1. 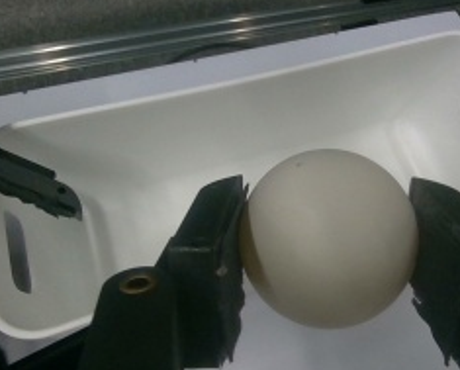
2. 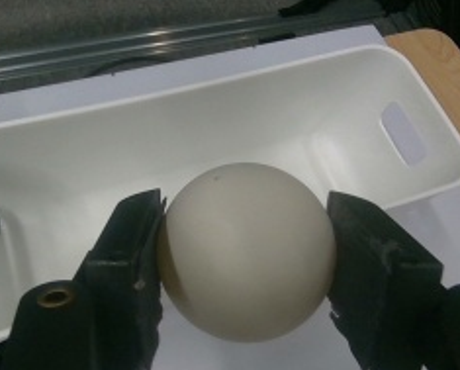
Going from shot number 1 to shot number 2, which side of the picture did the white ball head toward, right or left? left
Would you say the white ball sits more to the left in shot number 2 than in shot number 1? yes
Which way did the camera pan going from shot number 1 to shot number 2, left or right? right
